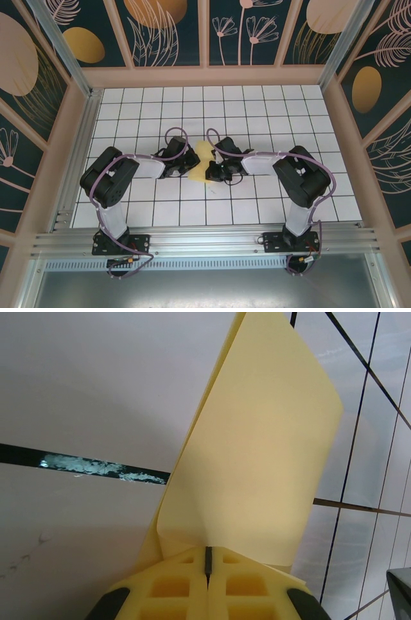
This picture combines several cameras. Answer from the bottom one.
the sheet at (263, 440) ahead of fingertips along the gripper's axis: 36 millimetres
sideways offset of the sheet at (263, 440) from fingertips: 24 millimetres right
Vertical fingertip aim correction toward the sheet at (263, 440) (wrist cam): up
